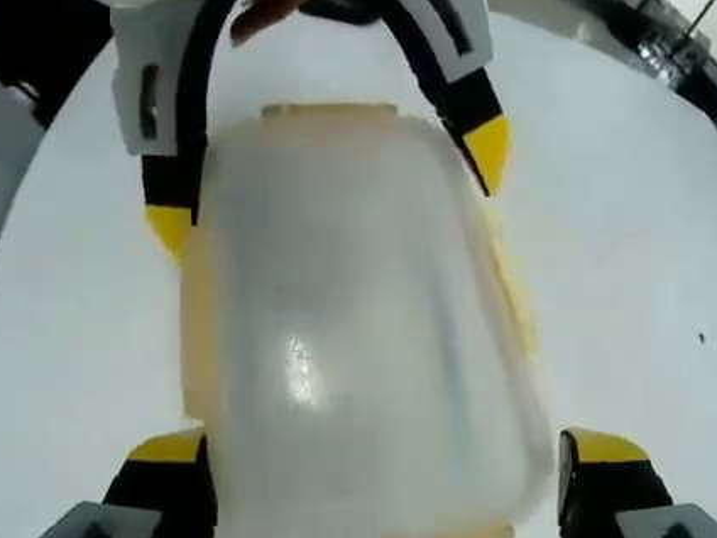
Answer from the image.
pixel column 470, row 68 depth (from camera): 10.9 centimeters.
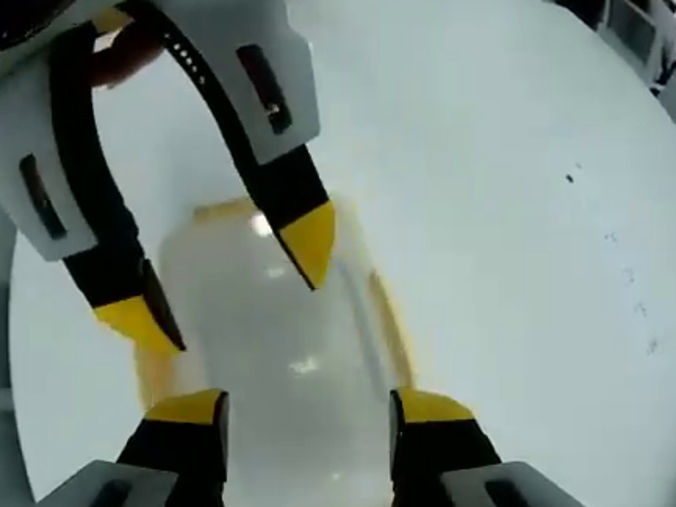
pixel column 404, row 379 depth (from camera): 21.0 centimeters.
